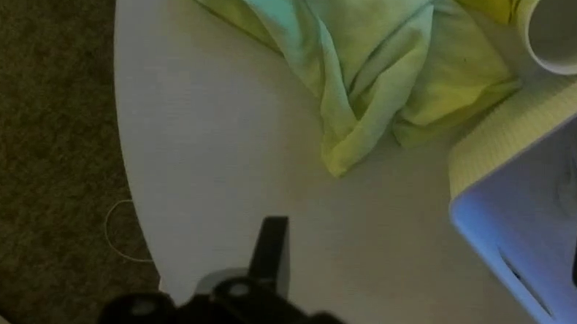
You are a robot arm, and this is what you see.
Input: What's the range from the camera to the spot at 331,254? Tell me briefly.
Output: 68.8 cm.
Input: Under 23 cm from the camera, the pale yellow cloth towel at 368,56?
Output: No.
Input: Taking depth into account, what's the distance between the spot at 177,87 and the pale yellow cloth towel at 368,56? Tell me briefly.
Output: Straight line: 23.4 cm.
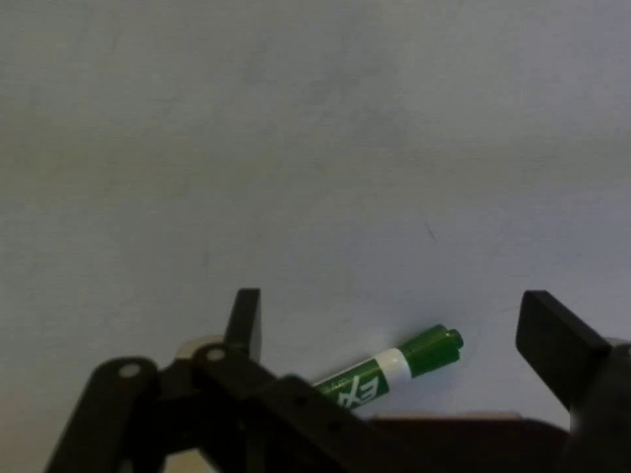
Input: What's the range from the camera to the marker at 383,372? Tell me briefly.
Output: 21.3 cm.
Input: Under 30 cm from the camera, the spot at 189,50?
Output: Yes.
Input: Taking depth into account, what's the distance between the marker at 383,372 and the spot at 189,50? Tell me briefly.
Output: Straight line: 15.4 cm.
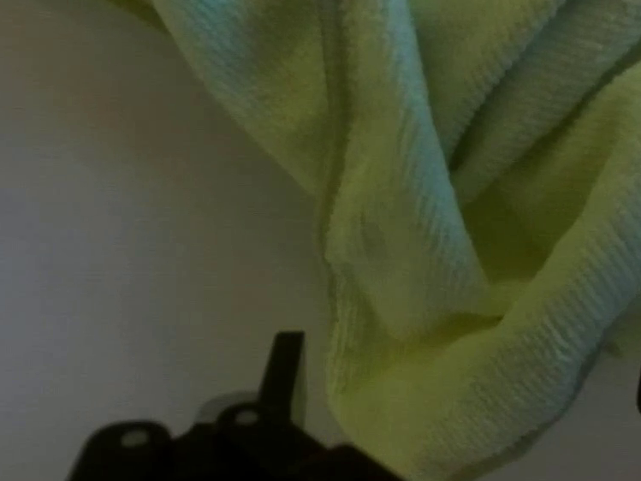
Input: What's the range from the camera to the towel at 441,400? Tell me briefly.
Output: 15.9 cm.
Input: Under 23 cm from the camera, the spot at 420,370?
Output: Yes.
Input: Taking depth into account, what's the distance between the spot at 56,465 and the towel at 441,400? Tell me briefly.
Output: Straight line: 15.3 cm.
